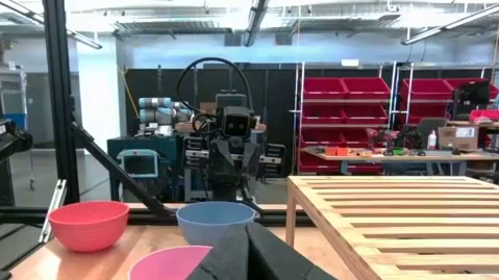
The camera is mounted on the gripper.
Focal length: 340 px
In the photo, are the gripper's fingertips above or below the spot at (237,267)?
above
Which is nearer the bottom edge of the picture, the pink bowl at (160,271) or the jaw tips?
the pink bowl at (160,271)
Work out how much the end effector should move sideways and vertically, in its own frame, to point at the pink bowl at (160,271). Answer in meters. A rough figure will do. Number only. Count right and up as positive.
(-0.08, -0.22)
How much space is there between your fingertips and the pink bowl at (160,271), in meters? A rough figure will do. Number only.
0.37
